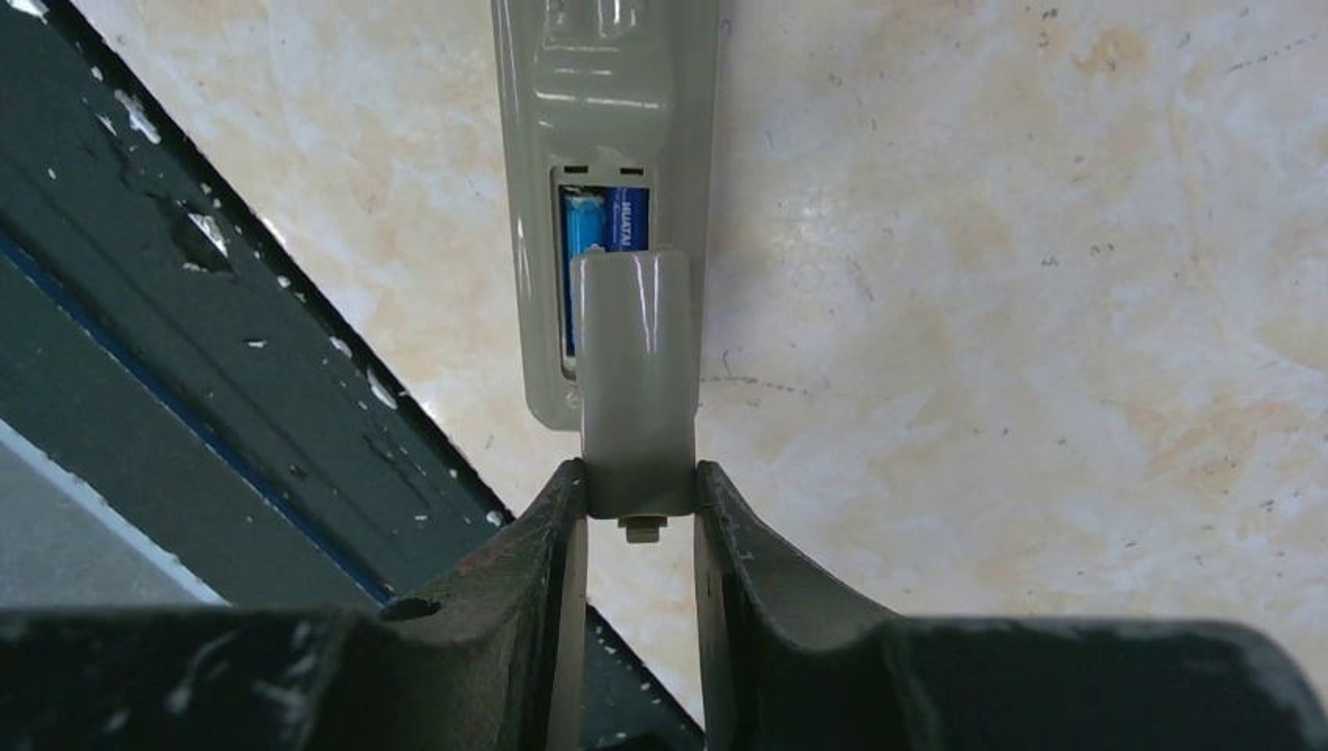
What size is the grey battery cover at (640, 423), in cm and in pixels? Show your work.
Physical size ≈ 5.8 cm
Edges: (631, 252), (646, 533)
Size in the image = √((646 - 631)² + (533 - 252)²) = 281 px
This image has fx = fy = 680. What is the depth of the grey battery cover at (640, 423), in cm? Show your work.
Distance = focal length × physical size / size in the image = 680 × 5.8 / 281 = 14.0 cm
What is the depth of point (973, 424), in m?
0.21
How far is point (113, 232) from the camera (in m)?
0.19
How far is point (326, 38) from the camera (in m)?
0.16
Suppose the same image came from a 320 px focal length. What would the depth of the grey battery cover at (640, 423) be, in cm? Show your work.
Distance = focal length × physical size / size in the image = 320 × 5.8 / 281 = 6.6 cm
